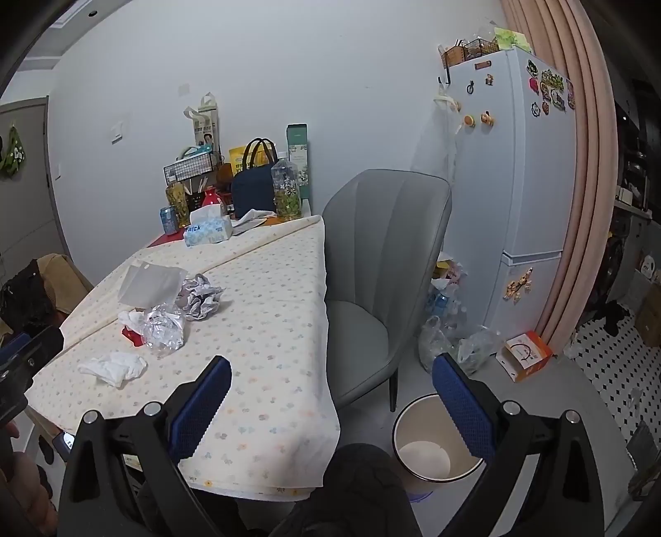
Question: Along the viewing direction, how far away is the spot at pixel [252, 486]? Answer in a sentence.
Answer: It's about 159 millimeters away.

Question: The spot at pixel [164, 345] or the spot at pixel [371, 421]: which one is farther away from the camera? Answer in a sentence.
Answer: That would be the spot at pixel [371, 421].

Question: Is it the spot at pixel [244, 283] or the spot at pixel [495, 100] that's farther from the camera? Tell me briefly.
Answer: The spot at pixel [495, 100].

Question: The spot at pixel [509, 377] — depth? Answer in a sentence.
Answer: It's about 949 millimeters away.

Question: Can you tell if the spot at pixel [146, 114] is more than 2000 millimeters away from the camera? Yes or no?
Answer: No.

